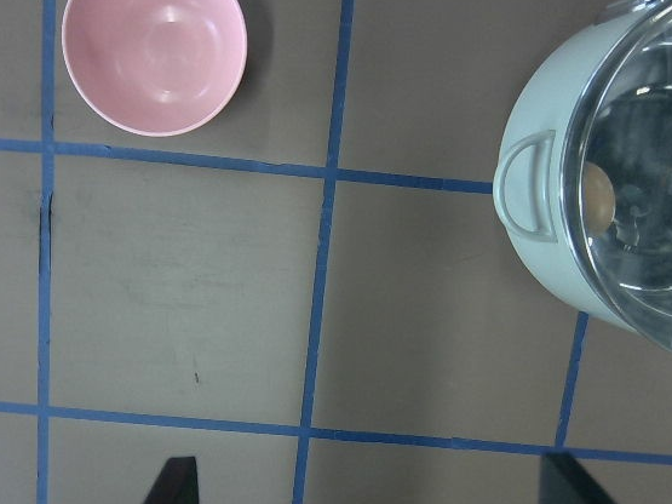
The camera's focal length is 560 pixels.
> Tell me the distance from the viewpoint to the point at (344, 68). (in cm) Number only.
46.8
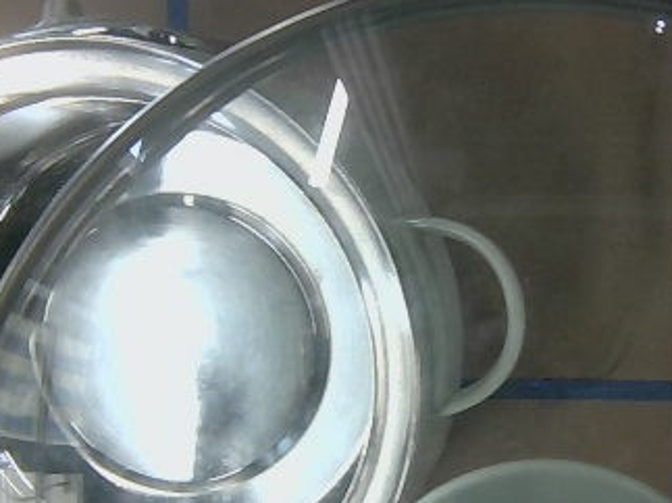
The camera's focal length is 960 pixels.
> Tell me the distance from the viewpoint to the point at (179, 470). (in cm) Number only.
37.2
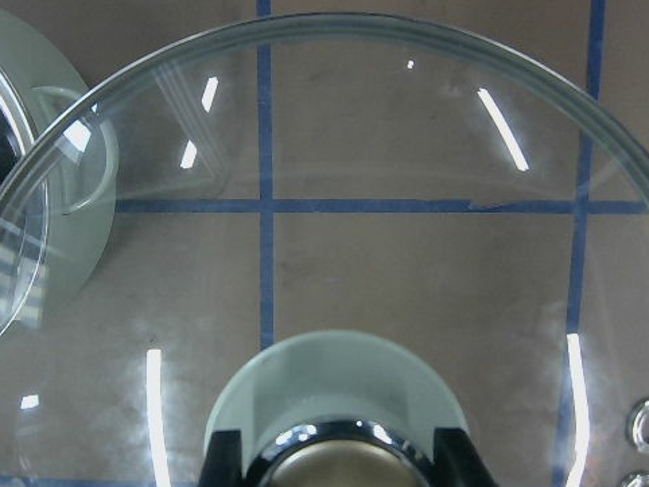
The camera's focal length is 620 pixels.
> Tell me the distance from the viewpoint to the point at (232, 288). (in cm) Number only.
46.1
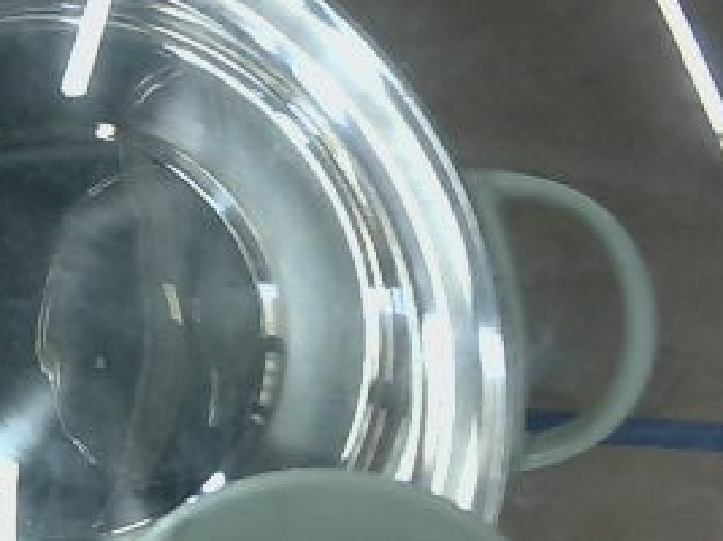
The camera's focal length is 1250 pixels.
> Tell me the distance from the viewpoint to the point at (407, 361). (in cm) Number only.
29.8
